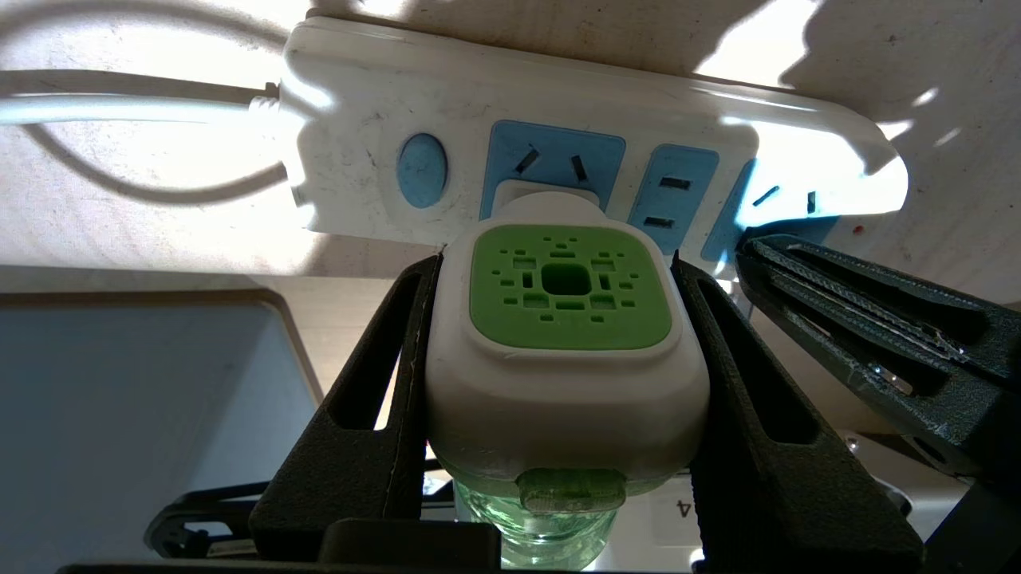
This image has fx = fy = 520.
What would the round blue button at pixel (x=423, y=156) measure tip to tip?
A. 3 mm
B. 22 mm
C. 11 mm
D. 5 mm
B.
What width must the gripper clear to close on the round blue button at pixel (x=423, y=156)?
14 mm
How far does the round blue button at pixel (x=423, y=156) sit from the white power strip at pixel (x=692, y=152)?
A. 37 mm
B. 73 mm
B.
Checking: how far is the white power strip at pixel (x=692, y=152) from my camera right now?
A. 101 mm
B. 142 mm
B.
